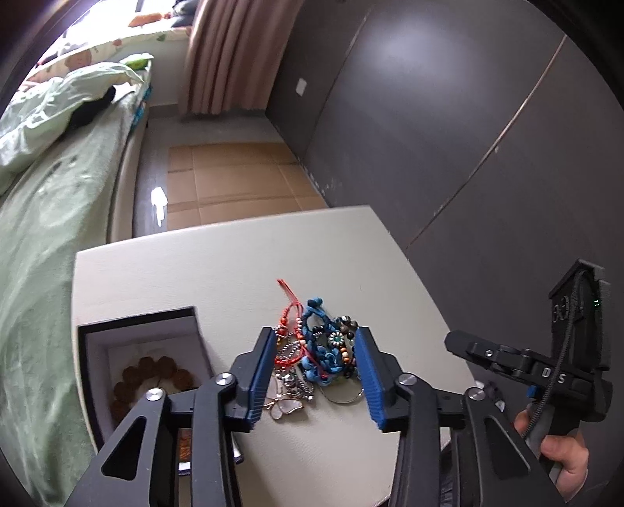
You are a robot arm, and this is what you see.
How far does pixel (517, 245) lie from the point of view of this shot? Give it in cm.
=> It's about 42 cm away.
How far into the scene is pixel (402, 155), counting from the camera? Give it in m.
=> The depth is 0.66 m.
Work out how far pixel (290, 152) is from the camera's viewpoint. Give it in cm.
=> Roughly 122 cm.
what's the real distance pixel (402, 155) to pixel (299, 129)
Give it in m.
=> It's about 0.69 m.
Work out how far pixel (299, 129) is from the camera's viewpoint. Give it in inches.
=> It's roughly 44 in from the lens.
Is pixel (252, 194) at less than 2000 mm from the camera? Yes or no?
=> yes
